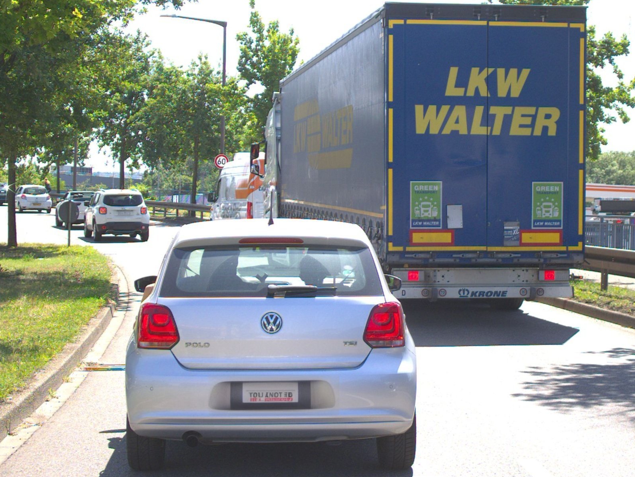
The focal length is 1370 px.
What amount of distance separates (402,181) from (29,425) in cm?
807

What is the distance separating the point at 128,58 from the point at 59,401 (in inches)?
682

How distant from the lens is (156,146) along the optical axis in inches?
2798

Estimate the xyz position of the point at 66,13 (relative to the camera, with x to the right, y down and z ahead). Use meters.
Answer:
(-2.56, -2.28, 13.97)

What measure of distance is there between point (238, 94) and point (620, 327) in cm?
3402

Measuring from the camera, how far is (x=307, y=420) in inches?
285

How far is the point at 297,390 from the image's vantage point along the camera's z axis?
7362 millimetres

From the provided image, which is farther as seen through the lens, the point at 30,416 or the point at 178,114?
the point at 178,114

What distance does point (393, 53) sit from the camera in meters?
16.8

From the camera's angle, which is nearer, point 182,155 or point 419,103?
point 419,103

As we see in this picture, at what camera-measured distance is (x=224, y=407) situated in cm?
728

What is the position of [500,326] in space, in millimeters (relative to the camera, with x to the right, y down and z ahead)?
(2343, 1112, 17485)

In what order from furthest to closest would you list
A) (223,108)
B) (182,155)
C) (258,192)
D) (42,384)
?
(182,155) > (223,108) > (258,192) > (42,384)

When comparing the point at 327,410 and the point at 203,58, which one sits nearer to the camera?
the point at 327,410

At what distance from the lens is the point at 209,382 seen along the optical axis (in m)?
7.19

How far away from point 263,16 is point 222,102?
1087cm

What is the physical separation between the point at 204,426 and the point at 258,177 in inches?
1270

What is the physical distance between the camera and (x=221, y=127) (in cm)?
6009

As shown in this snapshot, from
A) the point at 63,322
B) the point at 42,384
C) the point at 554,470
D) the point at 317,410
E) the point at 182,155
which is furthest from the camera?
the point at 182,155

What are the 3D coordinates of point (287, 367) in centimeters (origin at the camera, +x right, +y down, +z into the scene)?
(-16, 68, 733)

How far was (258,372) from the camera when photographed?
731 centimetres

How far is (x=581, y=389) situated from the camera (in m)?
11.6

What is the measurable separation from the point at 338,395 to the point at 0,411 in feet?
10.1
